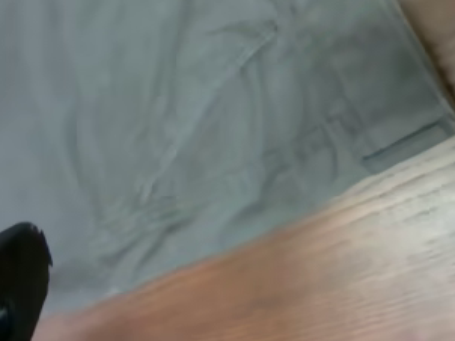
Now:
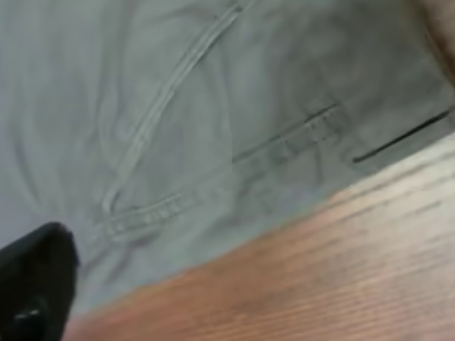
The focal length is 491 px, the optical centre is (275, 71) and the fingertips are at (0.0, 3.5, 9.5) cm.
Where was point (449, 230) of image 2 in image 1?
[442, 234]
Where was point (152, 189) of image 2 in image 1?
[189, 180]
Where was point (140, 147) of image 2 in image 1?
[181, 142]
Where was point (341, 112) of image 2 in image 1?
[355, 116]
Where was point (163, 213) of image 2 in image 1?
[196, 202]
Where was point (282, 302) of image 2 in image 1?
[297, 297]
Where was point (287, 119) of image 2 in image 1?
[310, 122]
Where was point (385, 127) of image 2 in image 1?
[391, 130]
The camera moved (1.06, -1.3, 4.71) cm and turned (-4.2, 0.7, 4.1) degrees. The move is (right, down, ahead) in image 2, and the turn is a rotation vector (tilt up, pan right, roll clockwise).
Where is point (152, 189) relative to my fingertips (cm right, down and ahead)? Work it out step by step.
In image 1: (189, 180)
Lens distortion: small
With the camera's turn undone = (189, 180) rotated by (4.2, -0.7, -4.1) degrees = (191, 149)
Shift in y = 149 − 189 = -40 px
Pixels from centre = 149 − 71 = 78 px
Depth = (focal length × move down − pixels from centre × move ahead) ÷ shift = (491 × (-1.3) − 78 × 4.71) ÷ (-40) = (-638.3 − 367.38) ÷ (-40) = -1005.68 ÷ (-40) = 25.1 cm
Right of the camera = (x − centre x) × depth ÷ focal length = (152 − 275) × 25.1 ÷ 491 = -6.3 cm
Down from the camera = (y − centre y) × depth ÷ focal length = (189 − 71) × 25.1 ÷ 491 = 6.0 cm
Offset = (right, down, depth) − fingertips = (-6.3, 6.0, 25.1) − (0.0, 3.5, 9.5) = (-6.3, 2.5, 15.6) cm
Would closing now pinch that exact spot? no
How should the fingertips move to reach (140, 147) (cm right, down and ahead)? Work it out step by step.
In image 1: (181, 142)
Lens distortion: small
With the camera's turn undone = (181, 142) rotated by (4.2, -0.7, -4.1) degrees = (180, 112)
Shift in x = 180 − 140 = 40 px
Pixels from centre = 180 − 275 = -95 px
Depth = (focal length × move right − pixels from centre × move ahead) ÷ shift = (491 × 1.06 − (-95) × 4.71) ÷ 40 = (520.46 − (-447.45)) ÷ 40 = 967.91 ÷ 40 = 24.2 cm
Right of the camera = (x − centre x) × depth ÷ focal length = (140 − 275) × 24.2 ÷ 491 = -6.7 cm
Down from the camera = (y − centre y) × depth ÷ focal length = (147 − 71) × 24.2 ÷ 491 = 3.7 cm
Offset = (right, down, depth) − fingertips = (-6.7, 3.7, 24.2) − (0.0, 3.5, 9.5) = (-6.7, 0.2, 14.7) cm
Would closing now pinch that exact spot? no
